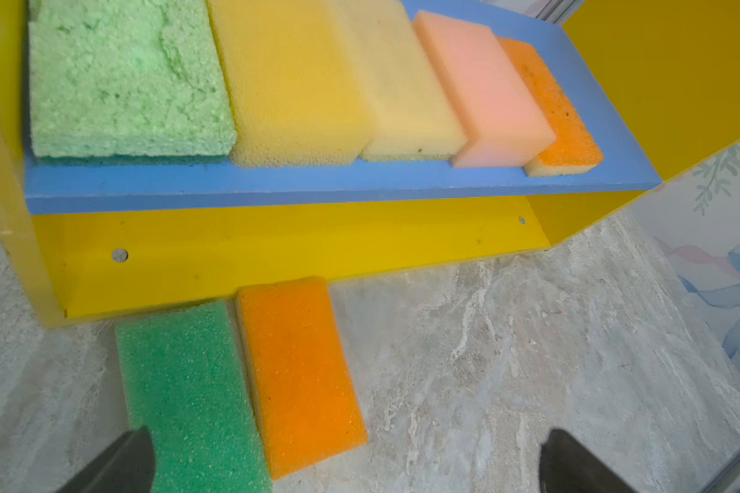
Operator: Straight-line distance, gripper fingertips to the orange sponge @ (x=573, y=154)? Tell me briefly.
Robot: My estimate: 27.4 centimeters.
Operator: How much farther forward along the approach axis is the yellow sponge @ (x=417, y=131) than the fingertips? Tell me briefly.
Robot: 15.8 centimeters forward.
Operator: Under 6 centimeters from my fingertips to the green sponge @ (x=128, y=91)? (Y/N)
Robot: N.
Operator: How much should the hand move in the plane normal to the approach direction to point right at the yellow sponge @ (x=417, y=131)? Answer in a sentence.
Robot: Move 4.2 centimeters to the right and 2.9 centimeters up.
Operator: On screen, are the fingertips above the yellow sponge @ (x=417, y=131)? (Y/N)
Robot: N.
